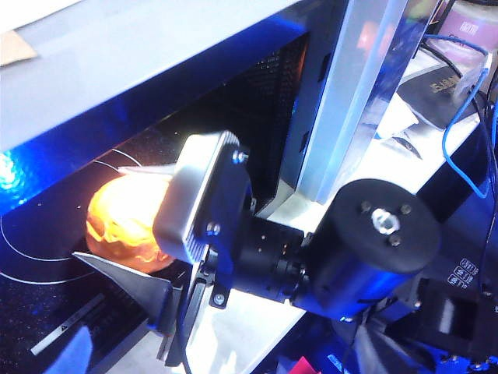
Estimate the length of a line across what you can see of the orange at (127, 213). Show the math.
True size: about 7.0 cm
Edge pixels: (126, 173), (130, 267)
Size in pixels = sqrt((130 - 126)^2 + (267 - 173)^2) = 94 px
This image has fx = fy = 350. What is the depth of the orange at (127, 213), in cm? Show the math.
Distance = focal length * true size / size in pixels = 350 * 7.0 / 94 = 26.1 cm
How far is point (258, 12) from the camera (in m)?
0.168
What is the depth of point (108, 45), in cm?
14.1
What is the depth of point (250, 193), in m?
0.224
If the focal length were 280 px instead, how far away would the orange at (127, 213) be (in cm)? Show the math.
Distance = focal length * true size / size in pixels = 280 * 7.0 / 94 = 20.9 cm
